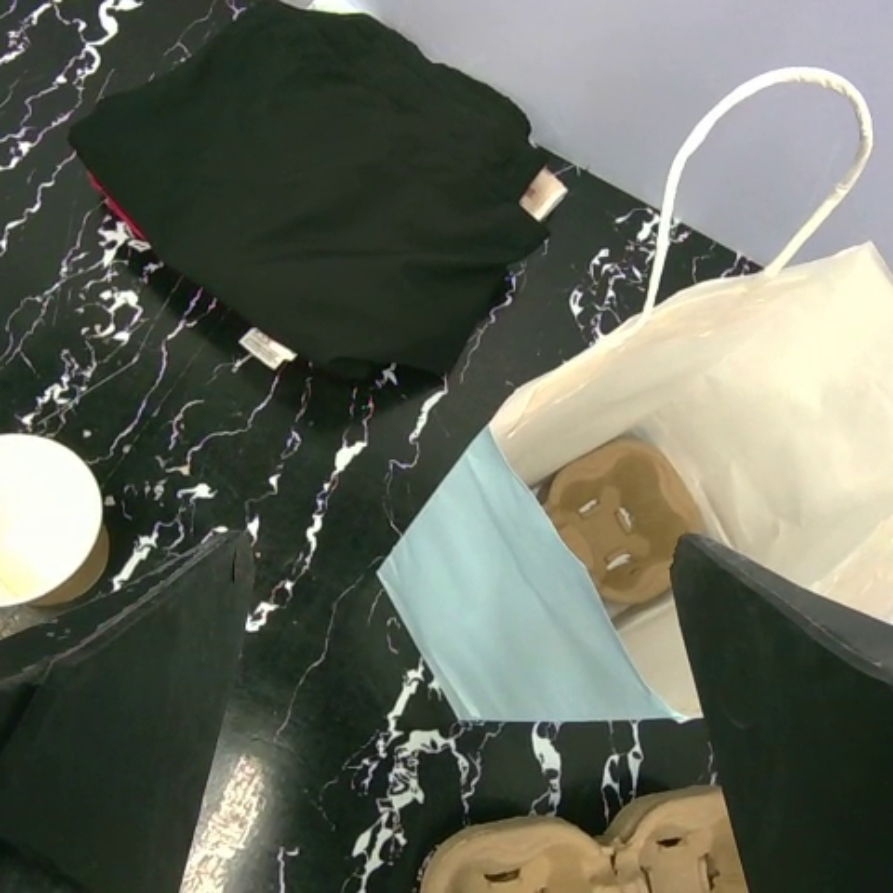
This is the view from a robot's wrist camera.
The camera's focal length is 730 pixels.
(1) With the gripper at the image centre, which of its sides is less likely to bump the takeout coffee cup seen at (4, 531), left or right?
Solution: right
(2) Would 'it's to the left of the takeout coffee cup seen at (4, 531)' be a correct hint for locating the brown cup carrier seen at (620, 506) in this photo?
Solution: no
